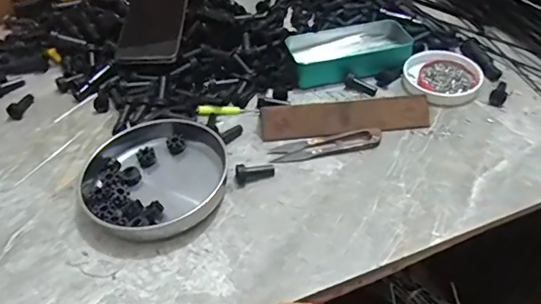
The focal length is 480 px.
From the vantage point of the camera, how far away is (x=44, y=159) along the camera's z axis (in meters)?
0.517

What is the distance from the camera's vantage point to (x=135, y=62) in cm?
59.9

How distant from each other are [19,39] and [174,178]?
1.137 ft

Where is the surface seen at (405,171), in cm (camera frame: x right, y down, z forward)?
(13.5, 2.0, 47.6)

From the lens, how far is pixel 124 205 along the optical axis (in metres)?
0.446

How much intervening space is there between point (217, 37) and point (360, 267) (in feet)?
1.193

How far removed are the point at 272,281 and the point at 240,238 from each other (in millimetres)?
54

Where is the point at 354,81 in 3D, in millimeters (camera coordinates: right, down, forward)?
(101, -85, 574)

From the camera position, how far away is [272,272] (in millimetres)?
396

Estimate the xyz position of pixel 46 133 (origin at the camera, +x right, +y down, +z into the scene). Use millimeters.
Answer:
(-256, -22, 545)

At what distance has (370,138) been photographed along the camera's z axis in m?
0.504

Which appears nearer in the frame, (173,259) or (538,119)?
(173,259)

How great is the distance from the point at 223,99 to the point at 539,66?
1.307 ft

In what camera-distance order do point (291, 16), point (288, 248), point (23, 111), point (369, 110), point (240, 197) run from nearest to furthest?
point (288, 248) < point (240, 197) < point (369, 110) < point (23, 111) < point (291, 16)

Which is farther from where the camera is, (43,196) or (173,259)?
(43,196)

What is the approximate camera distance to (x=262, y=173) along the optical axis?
478 mm

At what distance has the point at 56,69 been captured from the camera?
63.7 cm

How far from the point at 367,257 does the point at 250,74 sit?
11.18 inches

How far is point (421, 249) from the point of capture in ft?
1.343

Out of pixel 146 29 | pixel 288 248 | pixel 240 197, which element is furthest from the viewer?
pixel 146 29

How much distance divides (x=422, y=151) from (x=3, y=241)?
0.417 m

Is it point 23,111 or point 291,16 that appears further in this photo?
point 291,16

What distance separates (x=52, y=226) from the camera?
44.6cm
